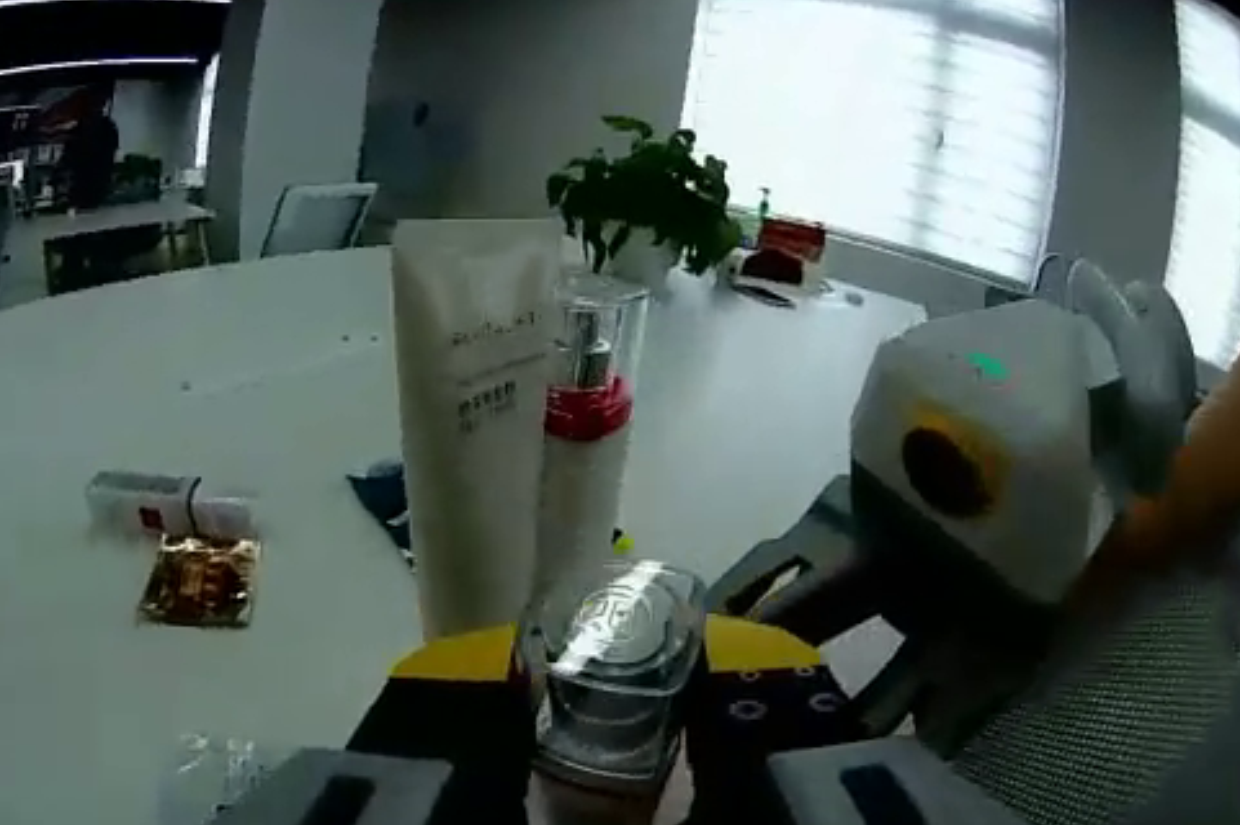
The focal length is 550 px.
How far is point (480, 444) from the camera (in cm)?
13.9
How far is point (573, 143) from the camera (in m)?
2.583
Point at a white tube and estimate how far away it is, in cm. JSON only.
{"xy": [475, 282], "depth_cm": 12.7}
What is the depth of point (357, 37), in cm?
228.0
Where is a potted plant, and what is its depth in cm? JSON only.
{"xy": [640, 207], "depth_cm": 94.4}
